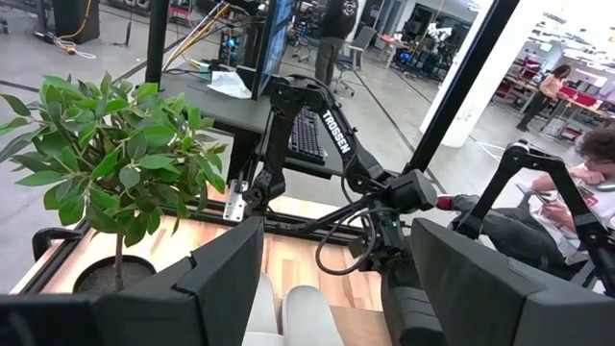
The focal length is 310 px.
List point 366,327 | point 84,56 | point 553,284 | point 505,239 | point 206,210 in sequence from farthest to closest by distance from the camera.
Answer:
point 84,56 > point 505,239 > point 206,210 > point 366,327 > point 553,284

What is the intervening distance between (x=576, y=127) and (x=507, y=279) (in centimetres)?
610.5

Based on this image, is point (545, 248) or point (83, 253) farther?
point (545, 248)

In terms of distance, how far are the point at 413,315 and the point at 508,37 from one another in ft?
12.855

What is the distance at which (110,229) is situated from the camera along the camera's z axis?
34.7 centimetres

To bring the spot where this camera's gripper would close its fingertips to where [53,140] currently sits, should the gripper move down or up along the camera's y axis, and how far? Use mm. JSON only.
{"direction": "up", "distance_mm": 57}

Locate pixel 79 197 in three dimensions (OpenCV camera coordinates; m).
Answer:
(-0.250, 0.023, 0.334)

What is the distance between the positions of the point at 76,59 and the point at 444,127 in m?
4.077

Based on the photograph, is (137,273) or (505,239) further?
(505,239)

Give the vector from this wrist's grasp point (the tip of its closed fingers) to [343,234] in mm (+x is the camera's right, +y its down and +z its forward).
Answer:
(89, 157, 822)

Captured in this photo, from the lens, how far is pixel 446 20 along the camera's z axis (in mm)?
5126

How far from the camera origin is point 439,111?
0.667 metres

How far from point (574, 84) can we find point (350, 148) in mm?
5600

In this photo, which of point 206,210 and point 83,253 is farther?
point 206,210

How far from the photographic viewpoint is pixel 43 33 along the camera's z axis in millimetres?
3467

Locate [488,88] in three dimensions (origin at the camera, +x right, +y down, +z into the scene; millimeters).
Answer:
(2122, -1036, 3672)

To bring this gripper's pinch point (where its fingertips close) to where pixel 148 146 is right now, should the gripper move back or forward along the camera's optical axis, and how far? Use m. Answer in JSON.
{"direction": "forward", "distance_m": 0.242}

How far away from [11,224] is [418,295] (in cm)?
205.7

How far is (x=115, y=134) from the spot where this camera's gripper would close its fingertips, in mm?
335

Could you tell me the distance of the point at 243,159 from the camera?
1.071m

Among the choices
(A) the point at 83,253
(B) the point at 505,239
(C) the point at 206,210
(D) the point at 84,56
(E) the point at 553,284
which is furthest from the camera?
(D) the point at 84,56

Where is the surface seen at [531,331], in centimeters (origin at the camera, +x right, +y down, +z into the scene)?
(4.1, 2.8, 5.6)

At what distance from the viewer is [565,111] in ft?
15.343

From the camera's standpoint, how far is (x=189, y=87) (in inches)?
43.77

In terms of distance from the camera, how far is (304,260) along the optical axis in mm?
821

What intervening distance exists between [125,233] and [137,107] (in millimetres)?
155

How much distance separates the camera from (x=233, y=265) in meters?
0.076
